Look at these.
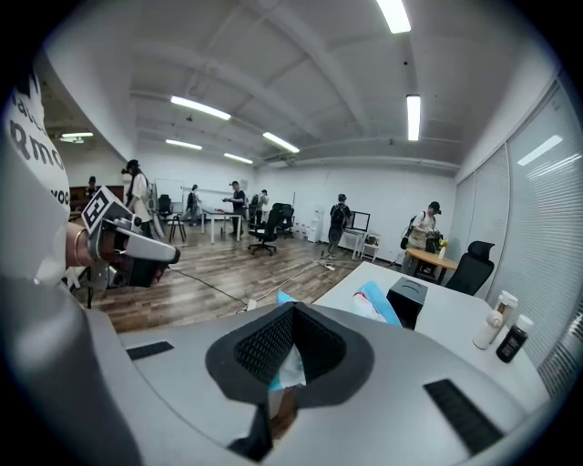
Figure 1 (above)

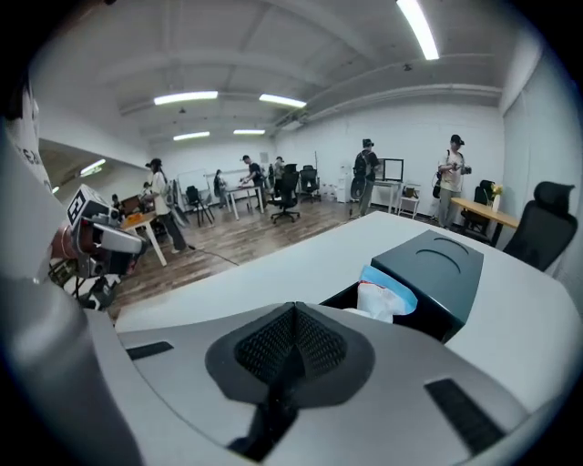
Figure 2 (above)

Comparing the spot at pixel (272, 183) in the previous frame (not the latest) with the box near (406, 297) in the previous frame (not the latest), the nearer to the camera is the box near (406, 297) in the previous frame (not the latest).
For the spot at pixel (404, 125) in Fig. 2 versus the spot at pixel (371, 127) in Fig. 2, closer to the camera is the spot at pixel (404, 125) in Fig. 2.
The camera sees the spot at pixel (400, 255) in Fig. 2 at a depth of 21 cm.
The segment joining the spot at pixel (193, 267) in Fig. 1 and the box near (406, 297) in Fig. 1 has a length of 246 cm.
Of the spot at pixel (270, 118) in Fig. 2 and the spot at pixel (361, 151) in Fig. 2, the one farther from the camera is the spot at pixel (270, 118) in Fig. 2.
